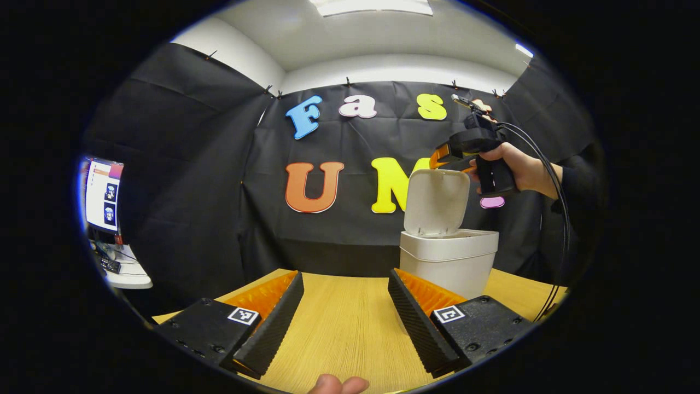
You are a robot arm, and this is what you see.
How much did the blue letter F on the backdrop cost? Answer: Can't tell from the photo.
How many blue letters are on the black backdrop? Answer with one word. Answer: One
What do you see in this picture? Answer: A white bin with its lid open stands on a wooden table in front of a black backdrop with colourful letters, while a person's hand holds a black and orange gripper above it.
Is the surface at (319, 75) farther from the camera than the wooden table at (344, 329)? (Y/N) Answer: Y
